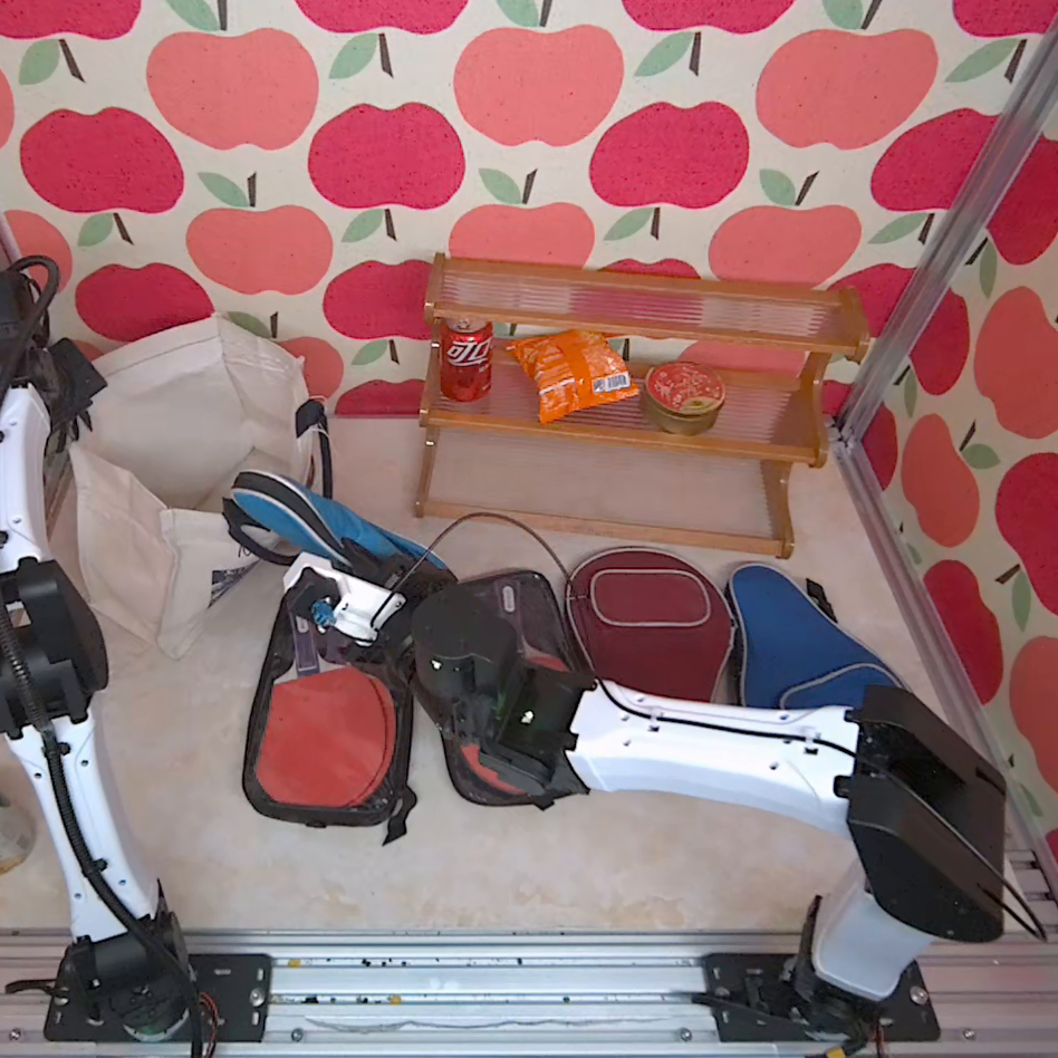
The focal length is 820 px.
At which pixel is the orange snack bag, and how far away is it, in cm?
(569, 373), 100.5 cm
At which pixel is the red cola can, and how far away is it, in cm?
(465, 343), 96.4 cm
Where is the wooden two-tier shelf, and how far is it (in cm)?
(593, 358), 101.4 cm
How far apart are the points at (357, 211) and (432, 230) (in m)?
0.098
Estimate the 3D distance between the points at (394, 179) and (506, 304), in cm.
23.7
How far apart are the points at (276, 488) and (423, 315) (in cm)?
34.4
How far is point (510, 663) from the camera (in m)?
0.556
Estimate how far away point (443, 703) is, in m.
0.586
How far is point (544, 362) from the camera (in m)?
1.023
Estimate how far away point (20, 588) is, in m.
0.559
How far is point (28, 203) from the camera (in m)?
0.996
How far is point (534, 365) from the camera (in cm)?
103.8
